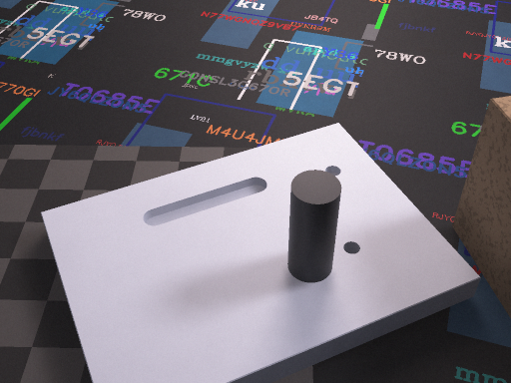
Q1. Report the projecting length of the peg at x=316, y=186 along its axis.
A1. Approximately 62 mm.

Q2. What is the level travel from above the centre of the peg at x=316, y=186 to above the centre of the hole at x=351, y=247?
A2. Approximately 28 mm.

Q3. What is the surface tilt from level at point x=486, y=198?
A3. Approximately 90 deg.

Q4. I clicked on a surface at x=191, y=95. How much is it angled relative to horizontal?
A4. Approximately 0 deg.

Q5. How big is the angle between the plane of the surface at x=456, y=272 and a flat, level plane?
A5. Approximately 0 deg.

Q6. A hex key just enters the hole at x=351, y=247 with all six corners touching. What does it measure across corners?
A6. Approximately 10 mm.

